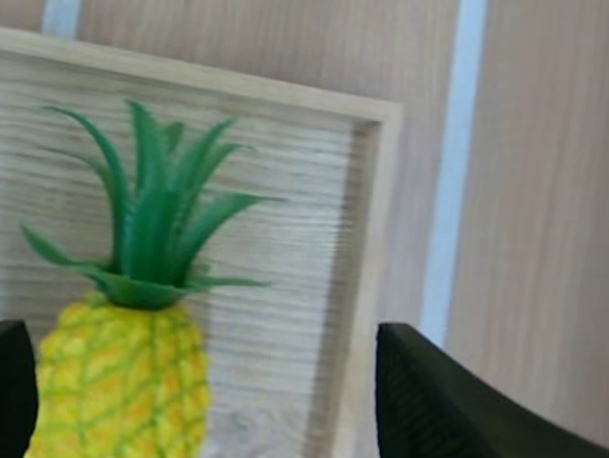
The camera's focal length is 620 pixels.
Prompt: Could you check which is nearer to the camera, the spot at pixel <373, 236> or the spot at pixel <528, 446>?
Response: The spot at pixel <528, 446> is nearer the lens.

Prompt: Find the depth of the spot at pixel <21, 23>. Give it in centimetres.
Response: The depth is 21.9 cm.

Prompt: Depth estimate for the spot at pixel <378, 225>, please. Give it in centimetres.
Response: The camera is 23.2 cm from the spot at pixel <378, 225>.

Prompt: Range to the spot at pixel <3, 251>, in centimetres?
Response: Looks like 21.7 cm.

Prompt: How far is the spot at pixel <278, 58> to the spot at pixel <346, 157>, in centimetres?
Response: 4.8 cm or so.

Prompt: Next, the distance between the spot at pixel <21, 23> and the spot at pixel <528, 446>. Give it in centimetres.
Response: Somewhere around 22.0 cm.

